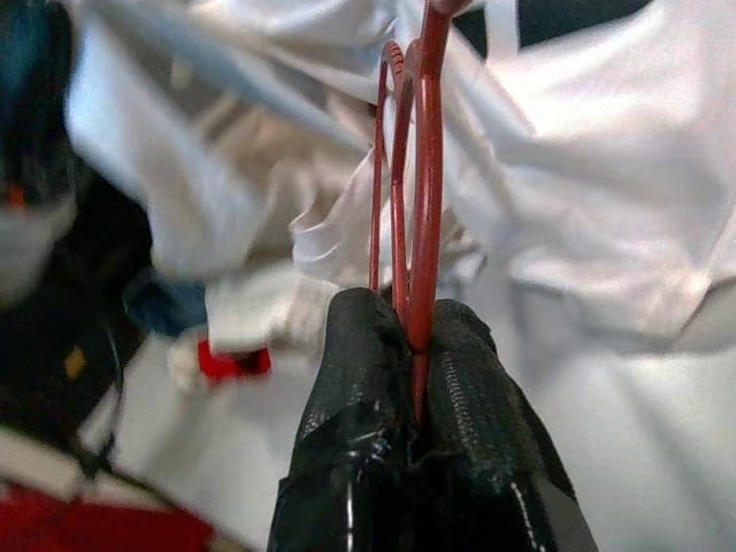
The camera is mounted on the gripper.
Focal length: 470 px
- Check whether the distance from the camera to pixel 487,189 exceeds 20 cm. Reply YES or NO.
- YES
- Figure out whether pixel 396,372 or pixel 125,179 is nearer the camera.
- Pixel 396,372
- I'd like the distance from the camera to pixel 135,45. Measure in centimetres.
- About 19.9 cm
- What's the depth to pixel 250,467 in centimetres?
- About 31.7 cm
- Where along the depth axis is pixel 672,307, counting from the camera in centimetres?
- About 17.5 cm
